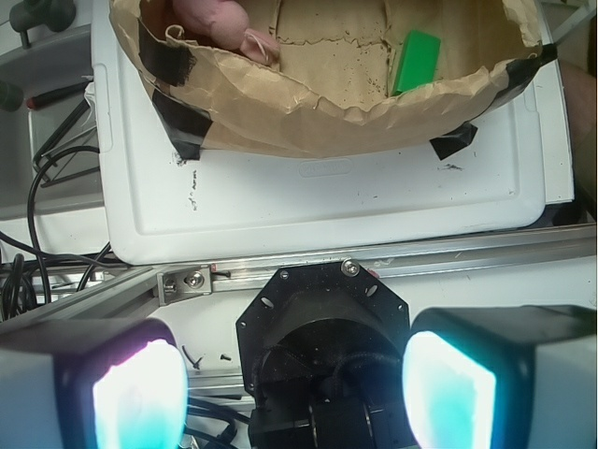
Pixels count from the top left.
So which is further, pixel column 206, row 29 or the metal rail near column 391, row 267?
The metal rail near column 391, row 267
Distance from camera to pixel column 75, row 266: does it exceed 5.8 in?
Yes
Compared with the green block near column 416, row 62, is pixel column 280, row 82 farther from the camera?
No
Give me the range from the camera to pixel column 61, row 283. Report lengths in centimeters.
33.1 cm
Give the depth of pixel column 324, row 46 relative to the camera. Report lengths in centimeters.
29.0 cm
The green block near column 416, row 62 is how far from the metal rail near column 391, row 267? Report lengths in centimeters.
19.3 cm
